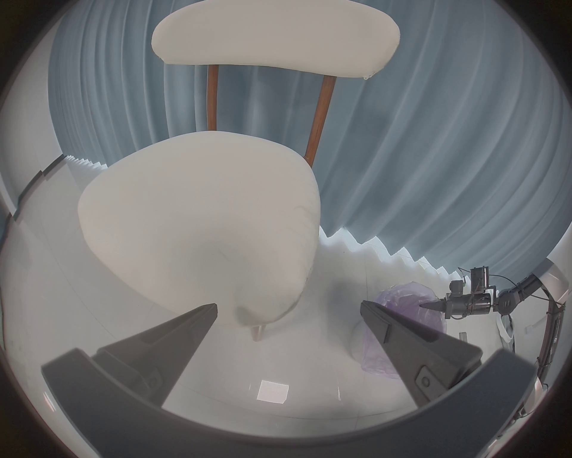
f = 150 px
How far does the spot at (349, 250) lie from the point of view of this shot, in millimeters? 742 mm
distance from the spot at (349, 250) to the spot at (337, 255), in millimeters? 83 mm
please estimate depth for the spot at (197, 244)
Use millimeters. 135 mm
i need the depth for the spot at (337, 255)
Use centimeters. 71.0 cm
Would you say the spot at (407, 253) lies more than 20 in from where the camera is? yes
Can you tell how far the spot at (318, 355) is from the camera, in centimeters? 42.6 cm
